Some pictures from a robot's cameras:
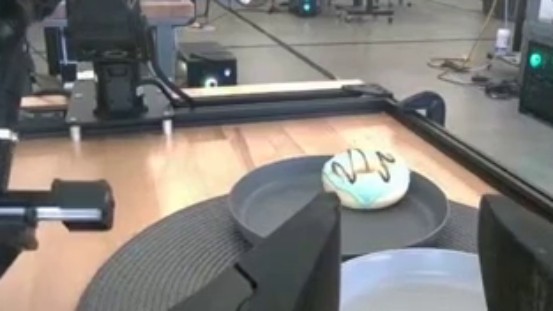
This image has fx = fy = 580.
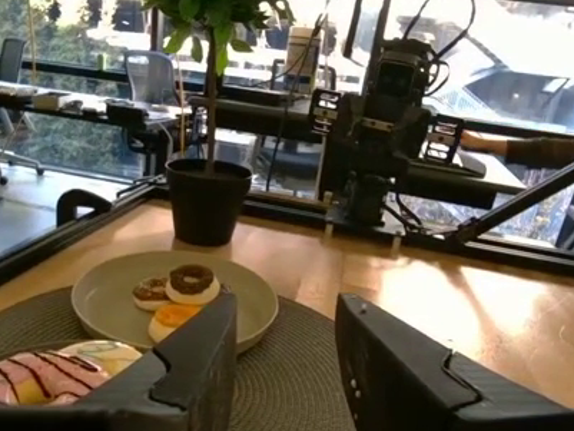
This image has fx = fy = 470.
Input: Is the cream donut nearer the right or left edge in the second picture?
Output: left
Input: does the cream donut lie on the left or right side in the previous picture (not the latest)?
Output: right
